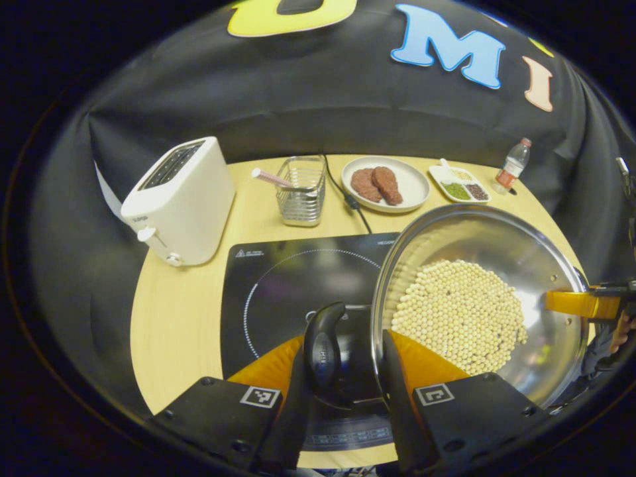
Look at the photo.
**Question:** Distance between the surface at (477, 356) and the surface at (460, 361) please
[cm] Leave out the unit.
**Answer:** 2.4

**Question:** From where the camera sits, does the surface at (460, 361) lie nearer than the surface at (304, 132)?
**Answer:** yes

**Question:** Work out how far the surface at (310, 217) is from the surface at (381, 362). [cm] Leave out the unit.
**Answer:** 32.0

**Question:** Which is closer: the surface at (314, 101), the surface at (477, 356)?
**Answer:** surface at (477, 356)

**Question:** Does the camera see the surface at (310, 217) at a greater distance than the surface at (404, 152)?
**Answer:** no

